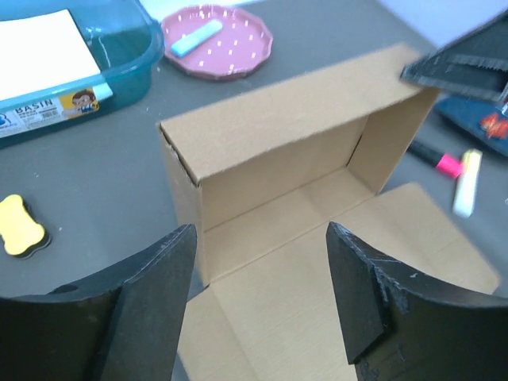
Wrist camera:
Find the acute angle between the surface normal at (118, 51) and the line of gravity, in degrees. ~6°
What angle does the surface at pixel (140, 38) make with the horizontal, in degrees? ~75°
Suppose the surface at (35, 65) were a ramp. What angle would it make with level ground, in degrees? ~7°
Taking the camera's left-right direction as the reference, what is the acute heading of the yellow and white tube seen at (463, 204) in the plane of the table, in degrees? ~64°
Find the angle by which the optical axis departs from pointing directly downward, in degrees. ~31°
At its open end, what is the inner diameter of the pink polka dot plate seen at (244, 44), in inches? ~7 inches
